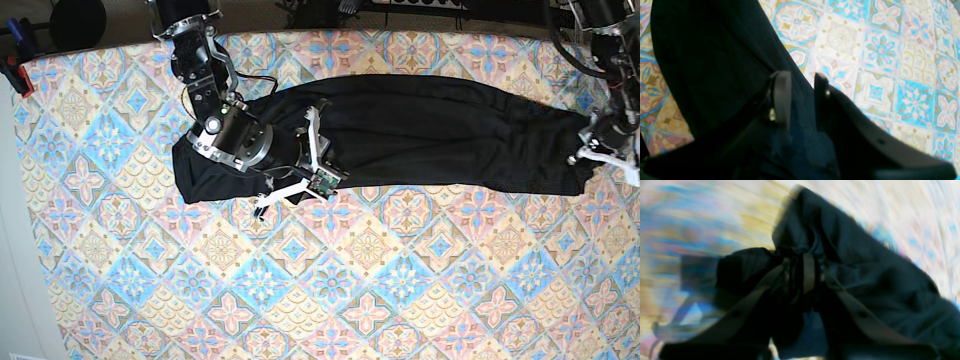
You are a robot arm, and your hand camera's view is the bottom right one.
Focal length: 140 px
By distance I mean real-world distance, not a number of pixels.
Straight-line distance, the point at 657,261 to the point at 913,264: 294 mm.
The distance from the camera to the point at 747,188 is 136 mm.
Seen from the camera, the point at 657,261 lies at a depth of 119 mm.
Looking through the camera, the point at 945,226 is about 215 mm away.
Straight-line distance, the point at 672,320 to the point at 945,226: 381 mm.
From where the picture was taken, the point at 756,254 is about 126 mm away.
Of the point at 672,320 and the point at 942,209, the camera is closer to the point at 672,320.
